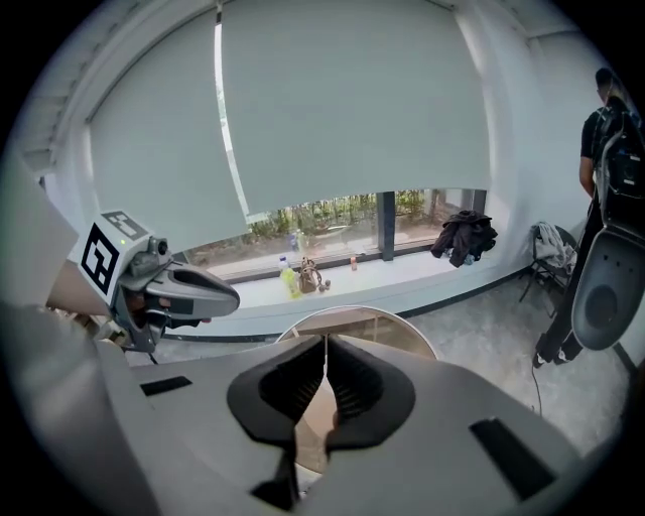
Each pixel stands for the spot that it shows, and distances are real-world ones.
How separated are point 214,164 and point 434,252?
1.659 meters

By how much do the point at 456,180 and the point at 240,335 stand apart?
6.623 feet

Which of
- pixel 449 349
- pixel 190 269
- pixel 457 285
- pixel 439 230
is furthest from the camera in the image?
pixel 439 230

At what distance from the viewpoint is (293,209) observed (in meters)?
1.059

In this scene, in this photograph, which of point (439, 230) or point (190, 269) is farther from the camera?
point (439, 230)

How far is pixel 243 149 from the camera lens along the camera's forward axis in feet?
2.255

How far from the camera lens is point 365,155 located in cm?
74.3

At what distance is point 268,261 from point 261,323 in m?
0.499

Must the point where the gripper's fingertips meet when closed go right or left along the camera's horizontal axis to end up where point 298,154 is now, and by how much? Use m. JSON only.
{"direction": "left", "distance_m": 0.130}

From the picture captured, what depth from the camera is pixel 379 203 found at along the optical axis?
97.6 cm

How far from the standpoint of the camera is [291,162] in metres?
0.747

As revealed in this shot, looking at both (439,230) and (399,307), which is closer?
(399,307)

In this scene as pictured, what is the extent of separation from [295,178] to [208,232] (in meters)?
0.698

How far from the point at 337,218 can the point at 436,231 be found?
955mm

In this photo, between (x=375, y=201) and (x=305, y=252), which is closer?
(x=375, y=201)

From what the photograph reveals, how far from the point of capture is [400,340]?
1.866 feet

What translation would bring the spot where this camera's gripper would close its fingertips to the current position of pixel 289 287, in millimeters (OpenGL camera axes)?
(-200, -119, -794)

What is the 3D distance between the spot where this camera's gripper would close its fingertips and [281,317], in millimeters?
995

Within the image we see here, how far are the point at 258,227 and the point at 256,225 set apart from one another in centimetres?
2.2

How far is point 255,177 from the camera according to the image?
77.0 cm

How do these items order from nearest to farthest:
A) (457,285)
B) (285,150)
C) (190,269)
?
(190,269)
(285,150)
(457,285)

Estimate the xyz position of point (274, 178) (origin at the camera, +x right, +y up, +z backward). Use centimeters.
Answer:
(-27.9, 45.6, -78.1)

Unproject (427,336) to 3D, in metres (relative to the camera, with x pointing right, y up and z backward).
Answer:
(0.765, -0.566, -0.925)

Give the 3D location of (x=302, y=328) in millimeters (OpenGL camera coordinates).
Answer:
(-95, -311, -651)

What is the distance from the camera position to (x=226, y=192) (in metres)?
0.790

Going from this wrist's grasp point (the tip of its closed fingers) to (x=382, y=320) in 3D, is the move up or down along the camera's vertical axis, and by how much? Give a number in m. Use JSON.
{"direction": "down", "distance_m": 0.232}

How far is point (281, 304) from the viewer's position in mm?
927
